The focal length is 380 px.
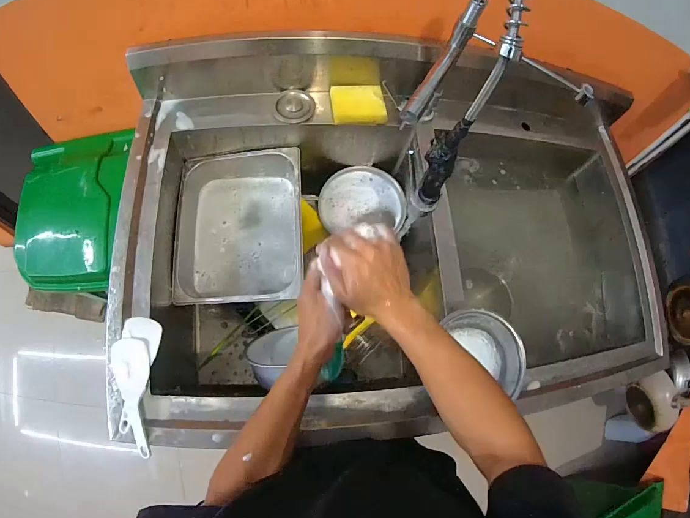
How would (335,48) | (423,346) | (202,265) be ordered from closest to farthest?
1. (423,346)
2. (335,48)
3. (202,265)

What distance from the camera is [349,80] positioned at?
71.8 centimetres

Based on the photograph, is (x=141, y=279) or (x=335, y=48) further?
(x=335, y=48)

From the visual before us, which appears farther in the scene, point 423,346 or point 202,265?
point 202,265

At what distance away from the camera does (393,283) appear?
1.448ft

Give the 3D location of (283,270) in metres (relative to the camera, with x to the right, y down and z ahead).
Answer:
(-0.133, 0.024, 0.810)

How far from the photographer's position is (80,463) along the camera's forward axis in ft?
3.506

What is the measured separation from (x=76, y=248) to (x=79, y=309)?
90.8 centimetres

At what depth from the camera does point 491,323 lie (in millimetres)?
583

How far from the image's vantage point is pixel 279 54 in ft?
2.180

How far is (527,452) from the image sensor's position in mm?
325

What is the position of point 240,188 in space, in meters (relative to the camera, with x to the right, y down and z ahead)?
(-0.242, -0.164, 0.835)

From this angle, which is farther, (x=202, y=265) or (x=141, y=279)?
(x=202, y=265)

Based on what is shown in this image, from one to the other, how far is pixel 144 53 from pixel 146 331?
51.7 centimetres

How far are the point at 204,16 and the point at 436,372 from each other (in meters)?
0.686

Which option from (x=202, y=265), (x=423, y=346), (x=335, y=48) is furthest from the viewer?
(x=202, y=265)

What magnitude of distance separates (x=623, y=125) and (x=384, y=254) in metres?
0.949

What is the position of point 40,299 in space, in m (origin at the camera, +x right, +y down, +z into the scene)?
(-1.354, 0.176, 1.253)

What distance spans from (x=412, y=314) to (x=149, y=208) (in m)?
0.502

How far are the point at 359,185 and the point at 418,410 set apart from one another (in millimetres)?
519

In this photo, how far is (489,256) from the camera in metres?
0.906

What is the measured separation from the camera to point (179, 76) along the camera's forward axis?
0.672 metres

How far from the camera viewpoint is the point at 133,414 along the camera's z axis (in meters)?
0.482
